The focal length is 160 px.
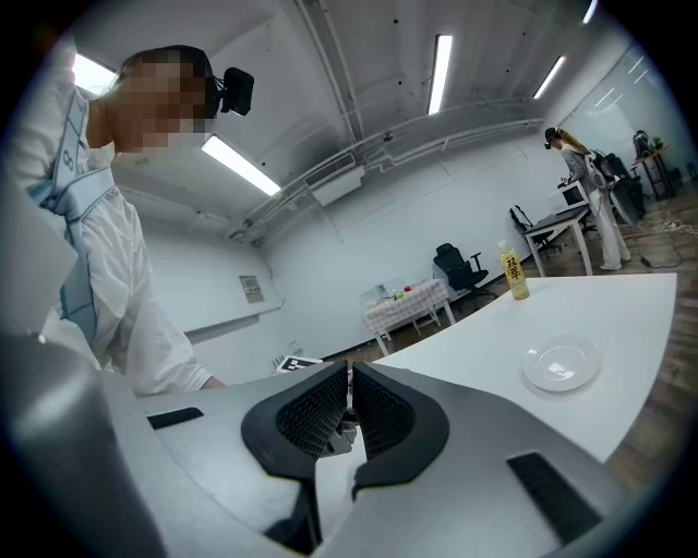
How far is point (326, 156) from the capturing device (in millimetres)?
2518

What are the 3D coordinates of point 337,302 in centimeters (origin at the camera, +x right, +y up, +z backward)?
(-25.8, -41.6, -314.8)

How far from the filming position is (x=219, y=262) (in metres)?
2.29

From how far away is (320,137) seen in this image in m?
2.08

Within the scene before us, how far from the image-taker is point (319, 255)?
3.21 meters

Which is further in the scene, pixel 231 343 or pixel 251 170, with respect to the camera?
pixel 231 343

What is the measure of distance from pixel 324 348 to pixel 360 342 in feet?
2.47

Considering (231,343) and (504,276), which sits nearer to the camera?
(231,343)

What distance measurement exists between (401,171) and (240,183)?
293.4cm

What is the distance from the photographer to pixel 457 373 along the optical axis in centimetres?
34.6

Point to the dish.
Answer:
(561, 366)

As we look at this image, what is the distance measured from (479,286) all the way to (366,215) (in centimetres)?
253.1

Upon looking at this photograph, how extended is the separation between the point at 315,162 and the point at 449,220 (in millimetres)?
2681

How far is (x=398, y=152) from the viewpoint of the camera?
2.68 metres

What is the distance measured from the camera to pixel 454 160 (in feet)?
8.71

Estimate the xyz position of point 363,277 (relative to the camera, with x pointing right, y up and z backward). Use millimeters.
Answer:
(238, 66, -3053)

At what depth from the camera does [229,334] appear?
6.670 feet

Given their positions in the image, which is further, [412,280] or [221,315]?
[412,280]
